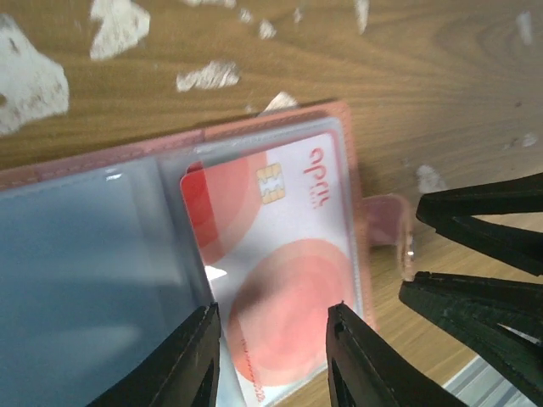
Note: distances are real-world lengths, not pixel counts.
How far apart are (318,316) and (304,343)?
1.1 cm

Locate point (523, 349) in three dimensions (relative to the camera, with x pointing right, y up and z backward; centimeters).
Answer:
(8.6, -4.9, -11.3)

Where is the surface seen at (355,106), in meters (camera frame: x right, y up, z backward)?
(0.034, 0.040, -0.130)

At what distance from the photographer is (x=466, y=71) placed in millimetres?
167

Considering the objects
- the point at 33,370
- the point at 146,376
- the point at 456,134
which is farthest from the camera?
the point at 456,134

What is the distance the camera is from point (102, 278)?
0.090m

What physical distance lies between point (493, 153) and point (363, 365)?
0.598 ft

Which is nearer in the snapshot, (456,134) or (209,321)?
(209,321)

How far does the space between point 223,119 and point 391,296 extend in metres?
0.118

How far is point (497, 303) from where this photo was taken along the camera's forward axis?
0.098m

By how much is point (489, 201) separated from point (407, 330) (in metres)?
0.084

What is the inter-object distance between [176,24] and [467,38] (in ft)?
0.486

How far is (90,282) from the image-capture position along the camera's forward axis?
8.8 cm

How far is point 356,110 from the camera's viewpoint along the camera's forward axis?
131 millimetres

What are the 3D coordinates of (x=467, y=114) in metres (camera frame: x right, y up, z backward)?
(0.104, 0.049, -0.174)

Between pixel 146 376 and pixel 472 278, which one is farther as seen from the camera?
pixel 472 278

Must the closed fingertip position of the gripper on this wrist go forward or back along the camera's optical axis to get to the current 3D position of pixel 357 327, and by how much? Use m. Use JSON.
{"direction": "back", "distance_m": 0.019}

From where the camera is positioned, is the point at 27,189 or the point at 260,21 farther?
the point at 260,21

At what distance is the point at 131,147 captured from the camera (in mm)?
89

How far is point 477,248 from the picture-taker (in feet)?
0.484

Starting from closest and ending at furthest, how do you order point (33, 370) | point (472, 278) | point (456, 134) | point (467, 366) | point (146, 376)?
1. point (146, 376)
2. point (33, 370)
3. point (472, 278)
4. point (456, 134)
5. point (467, 366)

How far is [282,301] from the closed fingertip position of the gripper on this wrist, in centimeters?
1.7

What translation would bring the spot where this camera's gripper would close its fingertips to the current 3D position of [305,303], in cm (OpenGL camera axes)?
(1.2, 0.0, -2.3)

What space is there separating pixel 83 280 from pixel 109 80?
2.05 inches

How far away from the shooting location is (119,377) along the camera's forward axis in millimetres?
95

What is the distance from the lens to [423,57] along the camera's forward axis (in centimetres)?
14.8

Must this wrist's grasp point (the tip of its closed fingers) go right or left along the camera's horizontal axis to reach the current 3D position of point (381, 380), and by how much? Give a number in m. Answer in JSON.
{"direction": "right", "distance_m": 0.019}
